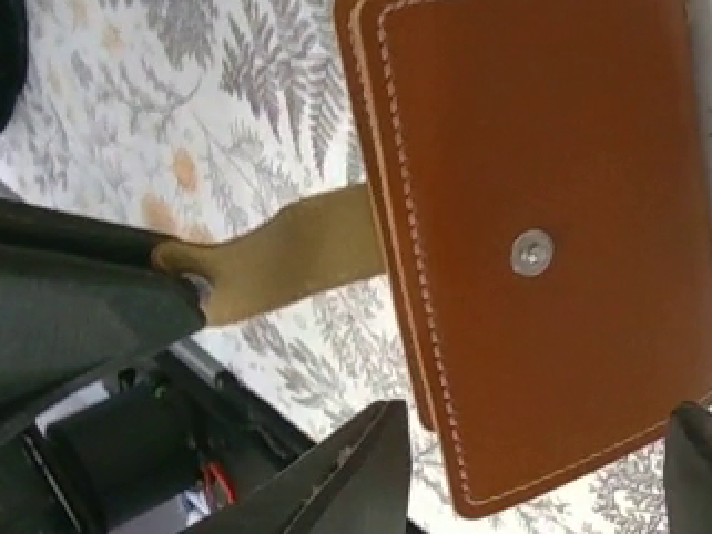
- What's the 3D distance the surface at (670, 512) to the surface at (125, 406)?
(A) 1149 mm
(B) 238 mm
(C) 679 mm
(D) 402 mm
- D
- For this image, determine the depth of the surface at (615, 191).
(A) 94 mm
(B) 190 mm
- B
- Could you check which is nearer to the camera, the surface at (670, 512) or the surface at (611, 486)?
(A) the surface at (670, 512)
(B) the surface at (611, 486)
- A
- ok so the surface at (125, 406) and the surface at (520, 94), which one is further away from the camera in this shot
(A) the surface at (520, 94)
(B) the surface at (125, 406)
- B
- Estimate how far from the lens the surface at (571, 264) is.
(A) 189 mm
(B) 666 mm
(C) 355 mm
(D) 101 mm
- A
- distance camera the surface at (575, 439)
(A) 123 mm
(B) 198 mm
- B
